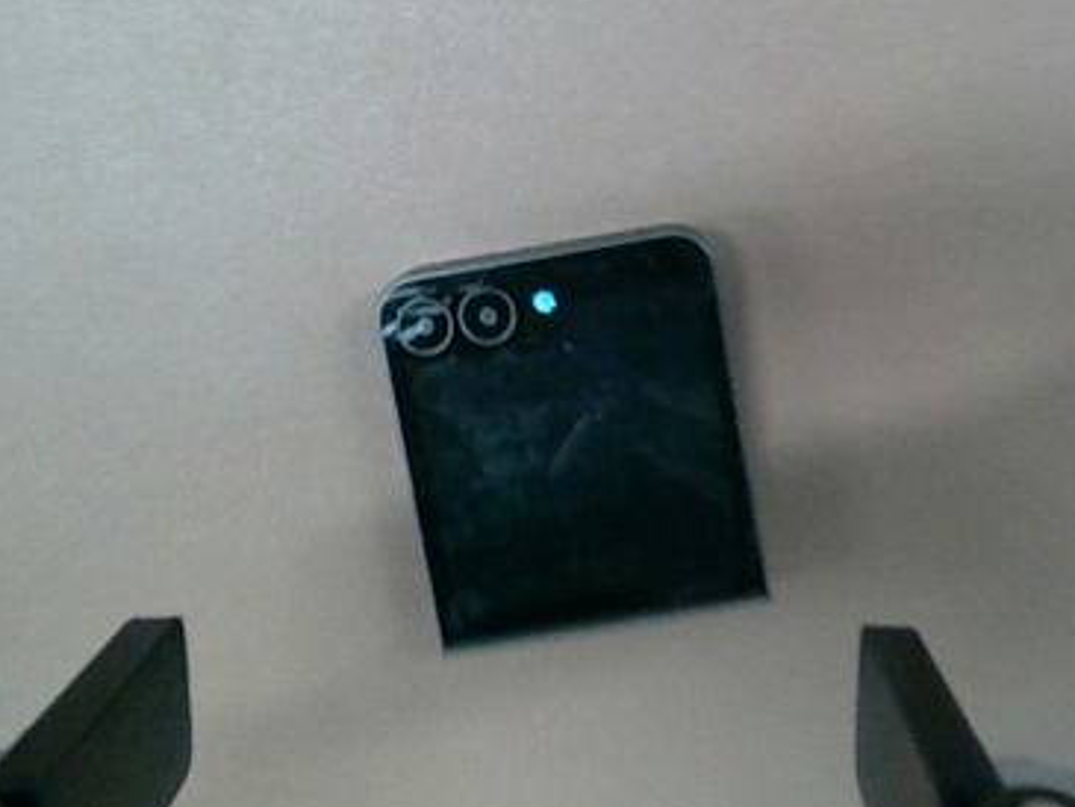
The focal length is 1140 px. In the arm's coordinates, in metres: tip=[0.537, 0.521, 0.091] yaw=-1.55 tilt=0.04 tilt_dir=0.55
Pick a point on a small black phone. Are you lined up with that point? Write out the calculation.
Small black phone: pixel (558, 369)
Where the gripper would land: (562, 488)
Offset right in the image: about 0.000 m
Offset up in the image: about 0.026 m
Image right, in the arm's axes = (cos(yaw), sin(yaw)) = (cos(-1.55), sin(-1.55)) = (0.021, -1.000)
Image up, in the arm's axes = (-sin(yaw), cos(yaw)) = (1.000, 0.021)
Move = offset right * image right + offset up * image up = 0.000 * (0.021, -1.000) + 0.026 * (1.000, 0.021) = (0.026, 0.001) m
Target = tip + move = (0.537, 0.521) + (0.026, 0.001) = (0.563, 0.522) m
Distance to move = sqrt(0.026^2 + 0.001^2) = 0.026 m
Lined up (within 0.02 m)? 0.026 >= 0.02, so no
